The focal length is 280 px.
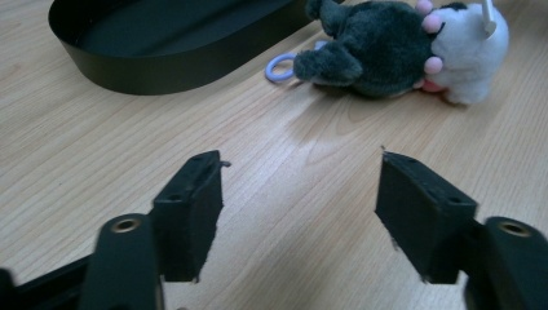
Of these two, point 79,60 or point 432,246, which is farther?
point 79,60

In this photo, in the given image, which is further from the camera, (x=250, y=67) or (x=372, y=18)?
(x=250, y=67)

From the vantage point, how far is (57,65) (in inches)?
8.45

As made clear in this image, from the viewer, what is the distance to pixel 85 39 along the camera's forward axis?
22.8 centimetres

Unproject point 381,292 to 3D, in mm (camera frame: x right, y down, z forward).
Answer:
(48, 61, 124)

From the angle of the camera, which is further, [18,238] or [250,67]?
[250,67]

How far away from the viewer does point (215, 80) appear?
0.204 metres

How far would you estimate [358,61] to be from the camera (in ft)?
0.556

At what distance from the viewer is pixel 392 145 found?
172 mm

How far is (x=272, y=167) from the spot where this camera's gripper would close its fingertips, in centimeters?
4.9

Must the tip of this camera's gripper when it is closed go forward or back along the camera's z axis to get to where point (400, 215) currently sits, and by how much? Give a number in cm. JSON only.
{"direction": "back", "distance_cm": 2.9}

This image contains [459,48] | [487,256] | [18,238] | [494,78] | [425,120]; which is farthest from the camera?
[494,78]

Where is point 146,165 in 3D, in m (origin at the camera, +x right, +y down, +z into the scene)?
(-0.074, 0.006, 0.162)

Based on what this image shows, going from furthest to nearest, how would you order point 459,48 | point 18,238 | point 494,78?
point 494,78, point 459,48, point 18,238

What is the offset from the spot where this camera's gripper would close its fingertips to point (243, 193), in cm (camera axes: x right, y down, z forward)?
(-2.6, 1.3, 3.9)

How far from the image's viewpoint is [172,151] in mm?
168

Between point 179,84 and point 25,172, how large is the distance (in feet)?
0.335

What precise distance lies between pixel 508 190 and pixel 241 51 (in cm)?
18.9

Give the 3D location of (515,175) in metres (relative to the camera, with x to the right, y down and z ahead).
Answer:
(0.138, 0.011, 0.159)

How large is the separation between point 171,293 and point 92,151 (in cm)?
10.0

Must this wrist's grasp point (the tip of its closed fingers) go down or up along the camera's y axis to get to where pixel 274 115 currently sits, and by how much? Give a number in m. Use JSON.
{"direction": "up", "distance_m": 0.034}

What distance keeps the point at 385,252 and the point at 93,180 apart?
0.524 ft

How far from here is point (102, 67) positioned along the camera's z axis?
0.182 metres

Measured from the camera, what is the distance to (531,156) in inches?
6.56

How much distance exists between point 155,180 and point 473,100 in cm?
20.4

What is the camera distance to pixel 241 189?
0.153 m

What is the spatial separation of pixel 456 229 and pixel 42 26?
0.333m
